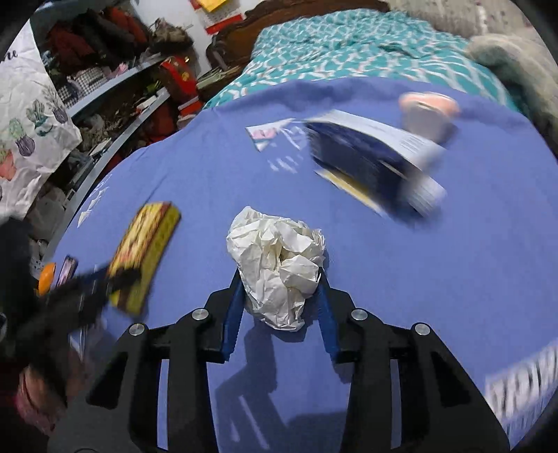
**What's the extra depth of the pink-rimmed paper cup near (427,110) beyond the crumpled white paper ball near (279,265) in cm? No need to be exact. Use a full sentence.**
Measured from the camera, the pink-rimmed paper cup near (427,110) sits behind the crumpled white paper ball near (279,265) by 7 cm.

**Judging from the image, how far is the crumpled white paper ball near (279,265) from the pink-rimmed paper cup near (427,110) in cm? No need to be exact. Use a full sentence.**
The pink-rimmed paper cup near (427,110) lies at a distance from the crumpled white paper ball near (279,265) of about 24 cm.

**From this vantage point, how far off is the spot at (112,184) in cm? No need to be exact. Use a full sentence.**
The distance between the lens and the spot at (112,184) is 43 cm.

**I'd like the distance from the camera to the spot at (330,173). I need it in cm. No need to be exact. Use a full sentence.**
In this image, the depth of the spot at (330,173) is roughly 20 cm.

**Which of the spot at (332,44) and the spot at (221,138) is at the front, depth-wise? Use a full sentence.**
In the comparison between the spot at (332,44) and the spot at (221,138), the closer to the camera is the spot at (221,138).

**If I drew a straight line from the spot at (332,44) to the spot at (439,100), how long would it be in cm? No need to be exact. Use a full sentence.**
distance from the spot at (332,44) to the spot at (439,100) is roughly 104 cm

